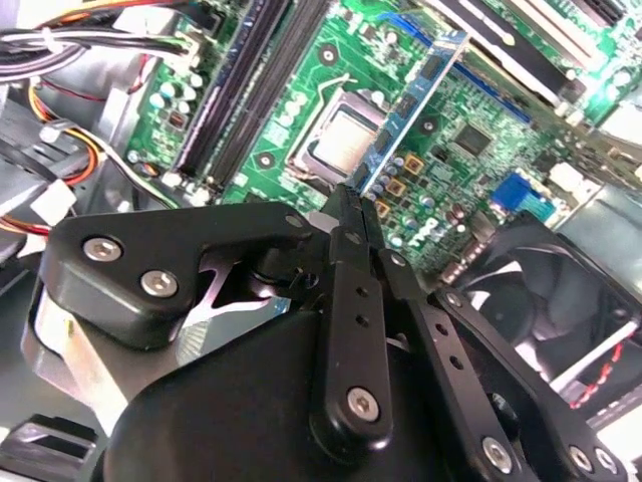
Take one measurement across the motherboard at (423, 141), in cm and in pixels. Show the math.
Actual size ~ 26.6 cm
Endpoints: (130, 141), (603, 141)
Size in pixels = 603 - 130 = 473 px
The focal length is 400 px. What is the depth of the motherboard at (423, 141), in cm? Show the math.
Depth = focal length * actual size / size in pixels = 400 * 26.6 / 473 = 22.5 cm
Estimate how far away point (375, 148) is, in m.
0.188
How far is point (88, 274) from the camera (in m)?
0.069
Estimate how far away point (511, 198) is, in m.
0.260
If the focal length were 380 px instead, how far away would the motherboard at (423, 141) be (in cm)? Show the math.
Depth = focal length * actual size / size in pixels = 380 * 26.6 / 473 = 21.4 cm
